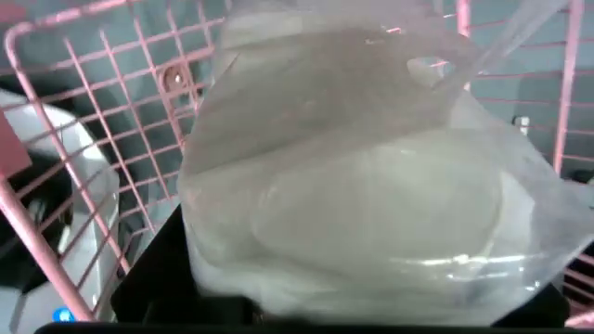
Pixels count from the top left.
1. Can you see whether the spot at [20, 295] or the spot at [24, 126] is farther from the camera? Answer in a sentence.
It would be the spot at [20, 295].
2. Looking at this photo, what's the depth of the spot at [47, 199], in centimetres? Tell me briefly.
61.8cm or so.
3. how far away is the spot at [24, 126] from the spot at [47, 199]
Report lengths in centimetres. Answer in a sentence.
It comes to 17.1cm.
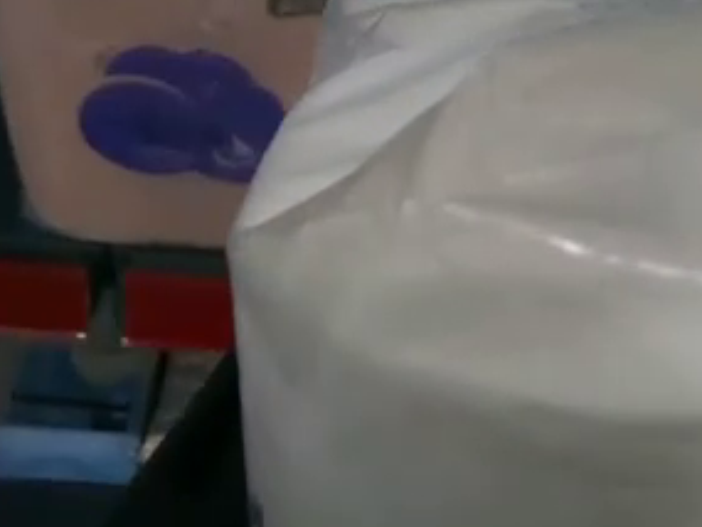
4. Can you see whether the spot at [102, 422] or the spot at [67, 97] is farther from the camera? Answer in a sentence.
It would be the spot at [102, 422].
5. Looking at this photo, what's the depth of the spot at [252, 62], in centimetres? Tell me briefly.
30.3cm or so.
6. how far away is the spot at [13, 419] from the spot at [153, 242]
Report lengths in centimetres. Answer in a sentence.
It comes to 42.5cm.
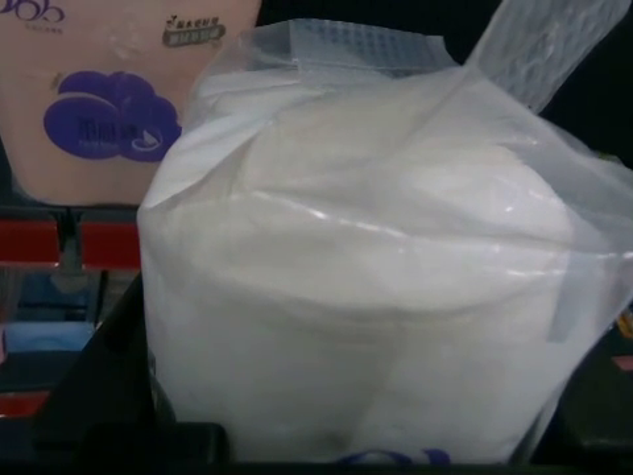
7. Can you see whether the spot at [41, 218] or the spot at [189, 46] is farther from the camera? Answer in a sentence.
It would be the spot at [41, 218].
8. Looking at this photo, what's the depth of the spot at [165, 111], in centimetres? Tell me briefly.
25.2cm or so.
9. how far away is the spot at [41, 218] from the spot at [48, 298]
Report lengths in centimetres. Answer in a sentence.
It comes to 39.2cm.
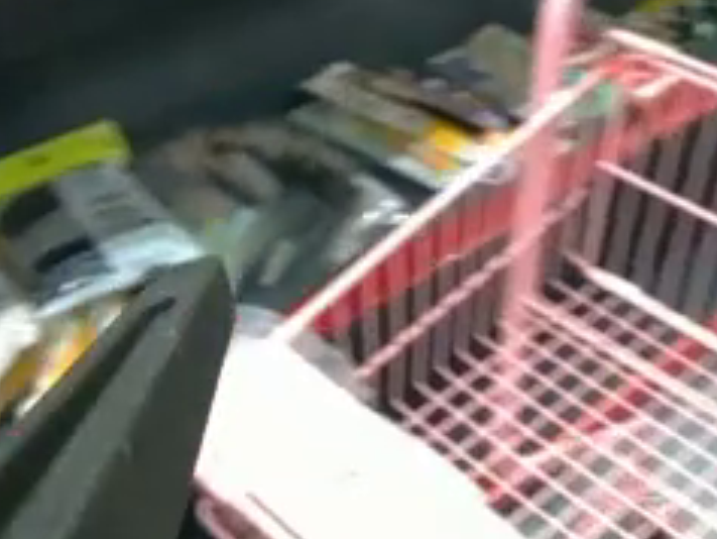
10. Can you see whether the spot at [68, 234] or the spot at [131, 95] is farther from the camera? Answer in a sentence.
It would be the spot at [131, 95].
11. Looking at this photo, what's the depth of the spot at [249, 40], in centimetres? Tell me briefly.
113.6cm or so.
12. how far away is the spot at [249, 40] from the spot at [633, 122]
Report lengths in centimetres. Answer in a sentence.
It comes to 43.9cm.
